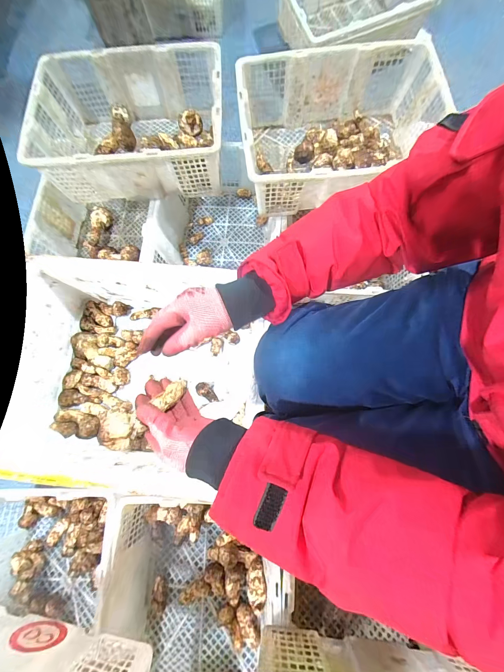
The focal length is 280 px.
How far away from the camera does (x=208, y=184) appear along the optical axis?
0.739m

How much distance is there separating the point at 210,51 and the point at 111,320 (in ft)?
2.443

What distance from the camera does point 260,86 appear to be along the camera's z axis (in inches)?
27.66

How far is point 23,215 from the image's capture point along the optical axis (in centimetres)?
101.6

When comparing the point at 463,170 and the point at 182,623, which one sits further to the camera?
the point at 182,623

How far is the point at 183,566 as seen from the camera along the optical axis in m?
0.702

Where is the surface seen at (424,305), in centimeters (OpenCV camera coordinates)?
(21.6, -3.8, 34.9)

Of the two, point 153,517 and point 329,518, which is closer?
point 329,518

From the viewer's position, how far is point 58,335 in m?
0.700

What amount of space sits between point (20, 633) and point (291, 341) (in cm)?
70.7

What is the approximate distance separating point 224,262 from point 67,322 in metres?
0.472

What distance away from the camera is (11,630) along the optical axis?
1.629 feet

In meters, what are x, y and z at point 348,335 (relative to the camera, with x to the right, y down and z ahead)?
(0.116, 0.000, 0.334)

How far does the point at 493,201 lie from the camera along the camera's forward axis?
0.235 metres

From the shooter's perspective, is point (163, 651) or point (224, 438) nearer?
point (224, 438)

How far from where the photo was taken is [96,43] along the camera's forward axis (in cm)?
107.9

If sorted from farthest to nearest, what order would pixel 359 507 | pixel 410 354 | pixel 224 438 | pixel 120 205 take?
pixel 120 205 → pixel 410 354 → pixel 224 438 → pixel 359 507

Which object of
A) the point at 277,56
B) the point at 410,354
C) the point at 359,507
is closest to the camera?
the point at 359,507

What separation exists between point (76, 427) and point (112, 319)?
0.289 m

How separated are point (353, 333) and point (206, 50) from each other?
33.29 inches

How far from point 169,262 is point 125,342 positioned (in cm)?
27.0

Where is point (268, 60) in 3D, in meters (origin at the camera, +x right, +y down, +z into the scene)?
(0.038, -0.647, 0.652)

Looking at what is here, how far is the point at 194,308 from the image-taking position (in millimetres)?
333
